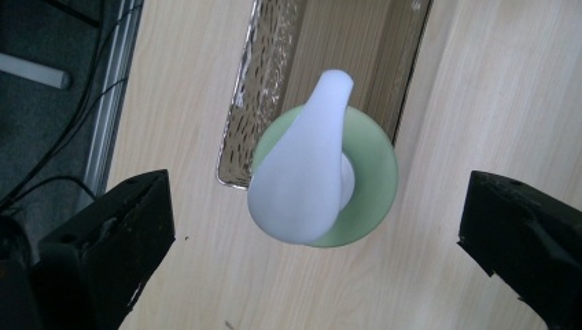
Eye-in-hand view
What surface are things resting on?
A light wood-look tabletop

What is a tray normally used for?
It is used for holding or carrying things.

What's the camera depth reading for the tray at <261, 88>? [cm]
Roughly 34.4 centimetres.

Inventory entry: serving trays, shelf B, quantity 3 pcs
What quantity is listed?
3 pcs

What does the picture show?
A robot gripper's view of a white spoon-shaped object on a round green item, beside a shiny metallic tray on a table.

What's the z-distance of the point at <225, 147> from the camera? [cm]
That's 29.2 centimetres.

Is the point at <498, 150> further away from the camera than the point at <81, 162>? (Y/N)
N.

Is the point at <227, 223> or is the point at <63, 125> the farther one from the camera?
The more distant is the point at <63, 125>.

